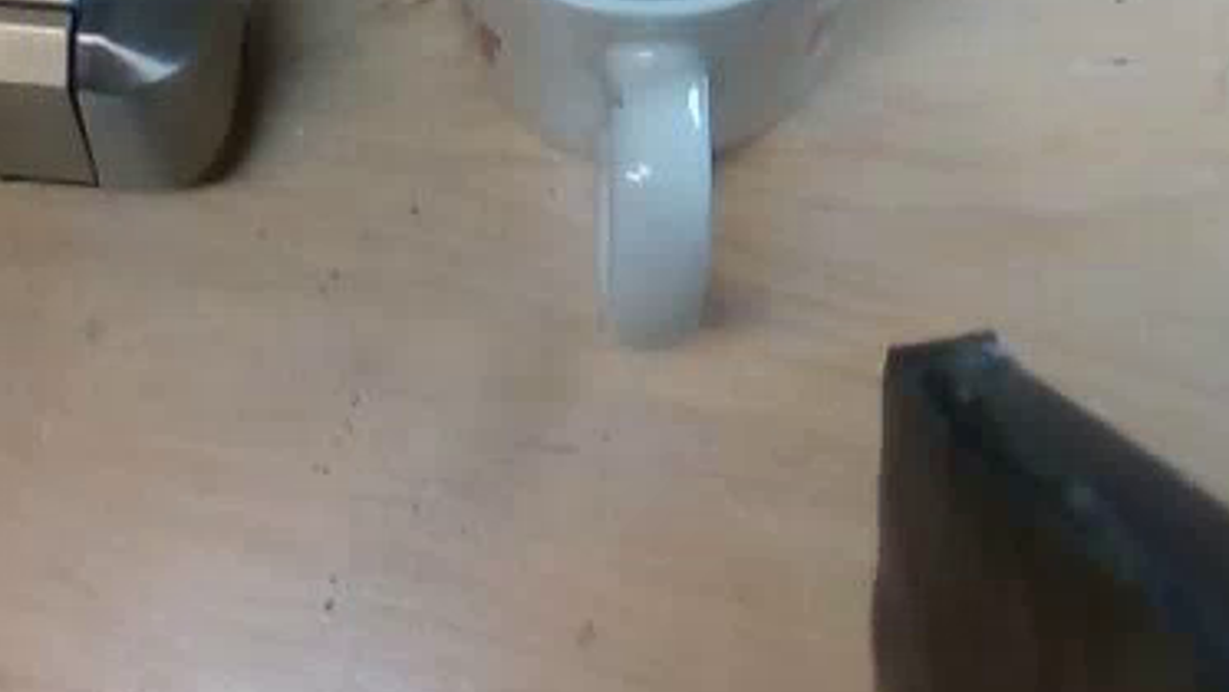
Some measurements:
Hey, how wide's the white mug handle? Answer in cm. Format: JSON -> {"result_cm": 1.7}
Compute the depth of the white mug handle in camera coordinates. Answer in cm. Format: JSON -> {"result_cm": 32.4}
